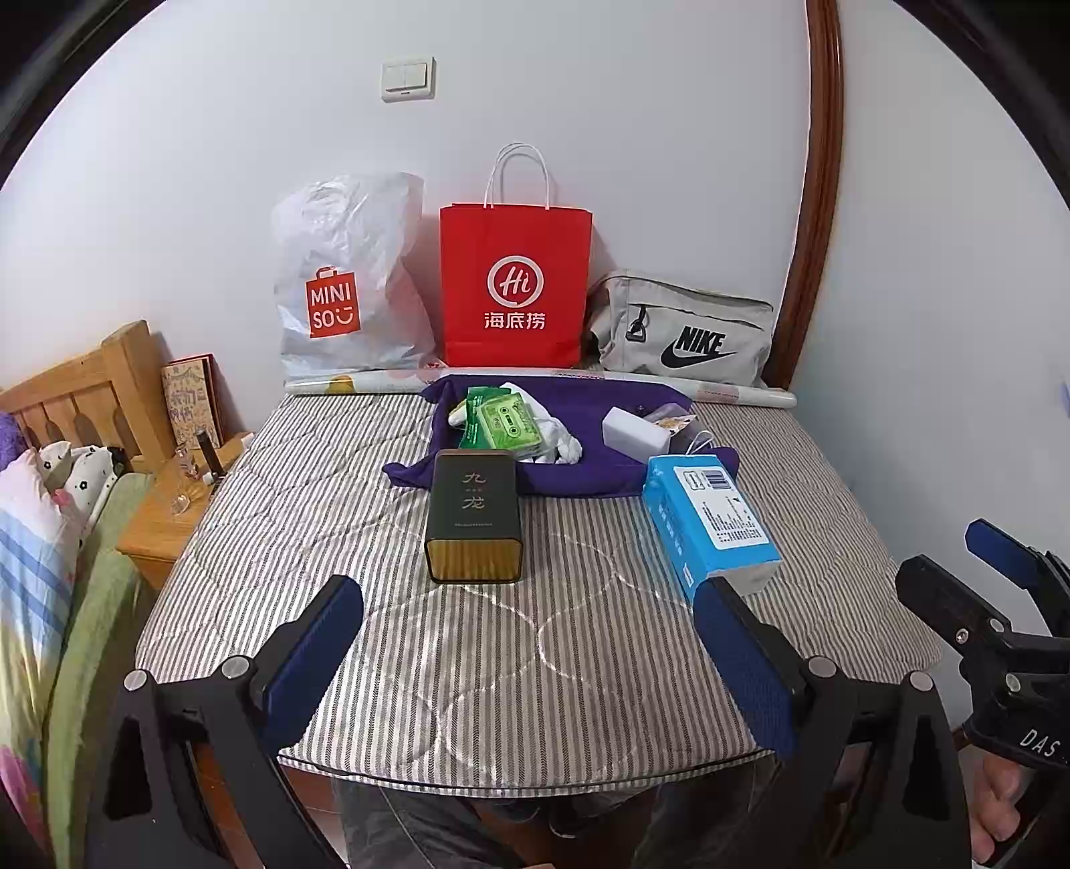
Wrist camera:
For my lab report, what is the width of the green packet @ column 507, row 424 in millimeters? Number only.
55

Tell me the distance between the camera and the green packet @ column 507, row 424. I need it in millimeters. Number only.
450

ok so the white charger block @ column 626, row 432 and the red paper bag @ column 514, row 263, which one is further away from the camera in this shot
red paper bag

